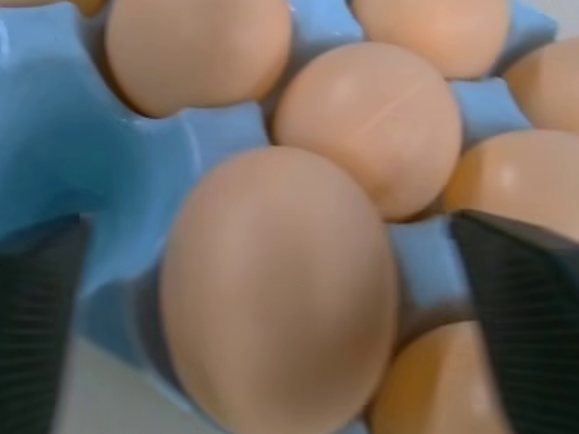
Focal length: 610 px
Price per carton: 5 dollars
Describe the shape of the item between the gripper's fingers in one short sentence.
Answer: It is a rounded oval.
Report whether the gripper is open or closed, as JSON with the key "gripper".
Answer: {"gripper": "open"}
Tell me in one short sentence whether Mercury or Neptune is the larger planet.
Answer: Neptune is larger than Mercury.
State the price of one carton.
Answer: 5 dollars
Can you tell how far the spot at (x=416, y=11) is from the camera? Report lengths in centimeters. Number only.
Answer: 15.7
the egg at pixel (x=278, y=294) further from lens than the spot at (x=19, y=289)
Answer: Yes.
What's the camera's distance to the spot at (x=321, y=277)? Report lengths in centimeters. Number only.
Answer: 10.1
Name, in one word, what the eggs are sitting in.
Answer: Tray
